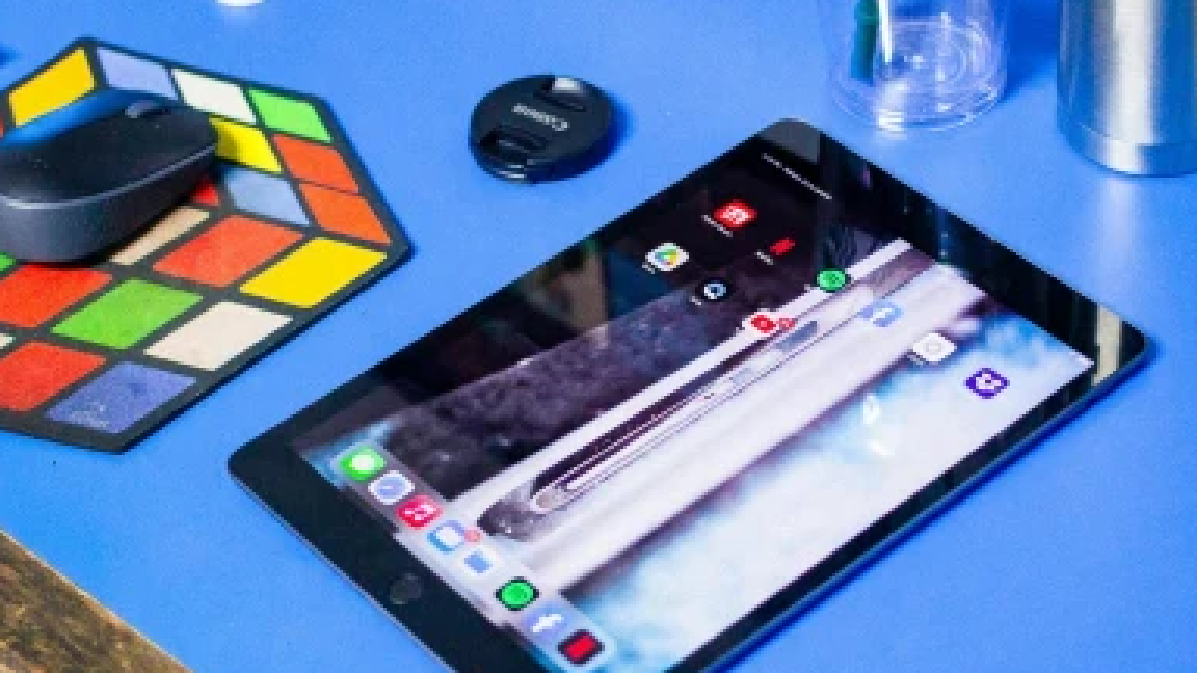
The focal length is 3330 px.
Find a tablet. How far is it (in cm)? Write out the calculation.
Position in the image: (681, 428)
Endpoints: (344, 571), (1055, 278)
Apparent size = √((1055 - 344)² + (571 - 278)²) = 769 px
True size ≈ 22.6 cm
Depth = focal length · true size / apparent size = 3330 · 22.6 / 769 = 97.9 cm
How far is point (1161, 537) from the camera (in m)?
0.947
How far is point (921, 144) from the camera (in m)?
1.073
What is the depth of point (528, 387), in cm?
99.5
